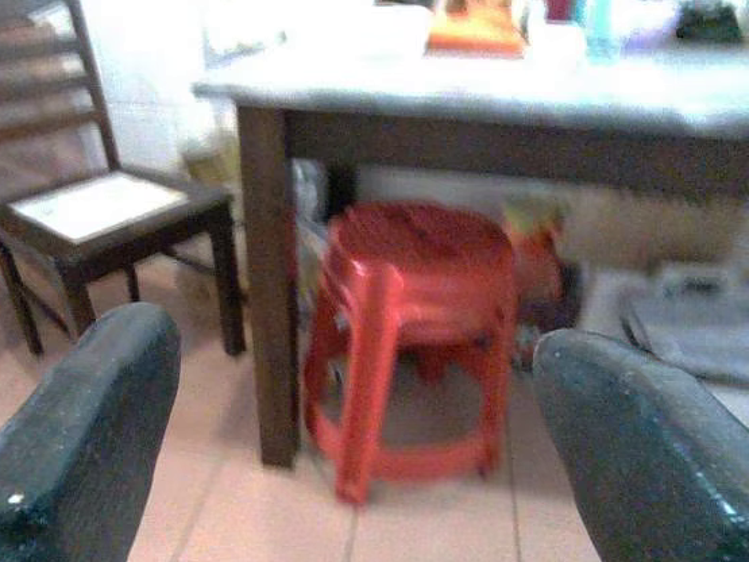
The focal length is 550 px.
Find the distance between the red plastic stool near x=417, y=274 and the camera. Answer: 0.790 m
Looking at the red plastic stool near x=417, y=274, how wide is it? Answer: 0.359 m
